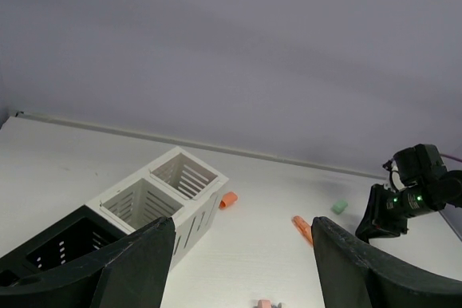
Right now, the white container located at (152, 195) is 13.1 inches from the gripper tips.
